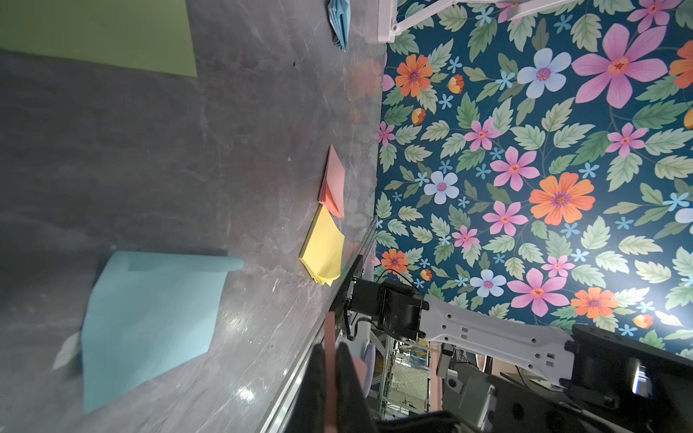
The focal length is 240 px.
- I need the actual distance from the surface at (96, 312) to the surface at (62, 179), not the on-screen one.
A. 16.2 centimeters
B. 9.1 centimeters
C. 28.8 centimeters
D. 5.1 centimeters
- D
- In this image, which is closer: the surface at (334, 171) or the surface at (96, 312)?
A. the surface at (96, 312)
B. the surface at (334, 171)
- A
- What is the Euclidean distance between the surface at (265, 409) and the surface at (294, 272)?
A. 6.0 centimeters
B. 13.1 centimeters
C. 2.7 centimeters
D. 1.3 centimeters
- B
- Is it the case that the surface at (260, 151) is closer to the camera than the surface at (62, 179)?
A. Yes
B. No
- B
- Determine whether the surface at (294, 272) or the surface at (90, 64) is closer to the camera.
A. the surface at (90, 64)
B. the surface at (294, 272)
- A
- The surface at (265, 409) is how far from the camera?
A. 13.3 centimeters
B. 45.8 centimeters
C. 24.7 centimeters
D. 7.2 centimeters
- C
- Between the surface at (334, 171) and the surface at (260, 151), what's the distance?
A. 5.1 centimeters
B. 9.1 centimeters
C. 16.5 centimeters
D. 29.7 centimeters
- C
